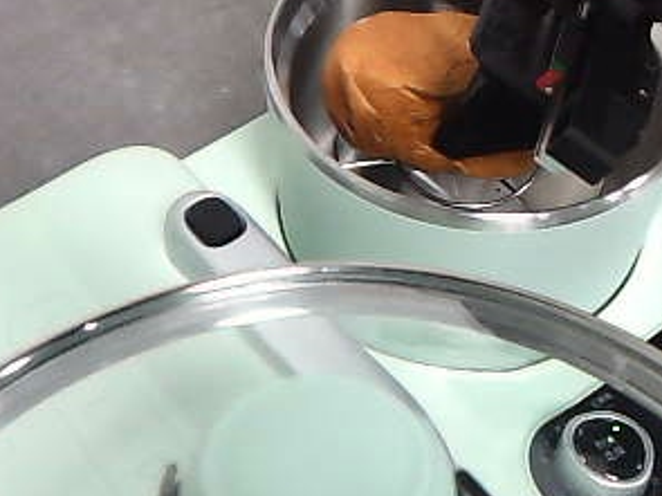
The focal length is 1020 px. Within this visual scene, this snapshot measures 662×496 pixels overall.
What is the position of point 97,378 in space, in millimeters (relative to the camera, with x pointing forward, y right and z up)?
(339, -78, -44)

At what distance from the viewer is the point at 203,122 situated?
0.539 m

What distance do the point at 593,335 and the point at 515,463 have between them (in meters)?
0.187

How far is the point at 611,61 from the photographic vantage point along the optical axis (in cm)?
33.3

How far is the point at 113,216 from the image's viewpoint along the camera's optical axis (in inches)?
15.54

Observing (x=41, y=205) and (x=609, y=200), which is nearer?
(x=609, y=200)

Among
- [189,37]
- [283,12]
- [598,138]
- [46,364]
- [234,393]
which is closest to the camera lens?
[46,364]

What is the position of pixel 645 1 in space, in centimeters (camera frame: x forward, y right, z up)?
(32.8, 10.0, 7.8)

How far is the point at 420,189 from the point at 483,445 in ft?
0.320

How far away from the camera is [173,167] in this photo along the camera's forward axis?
41.2 centimetres

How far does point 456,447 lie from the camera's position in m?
0.363

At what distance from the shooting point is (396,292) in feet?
0.637

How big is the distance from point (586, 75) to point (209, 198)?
0.131 meters

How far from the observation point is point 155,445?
0.343m

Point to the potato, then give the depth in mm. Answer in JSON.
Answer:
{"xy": [405, 90], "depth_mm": 377}

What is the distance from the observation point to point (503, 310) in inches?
7.48

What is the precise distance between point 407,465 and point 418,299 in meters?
0.086

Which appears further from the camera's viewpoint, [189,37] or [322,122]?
[189,37]
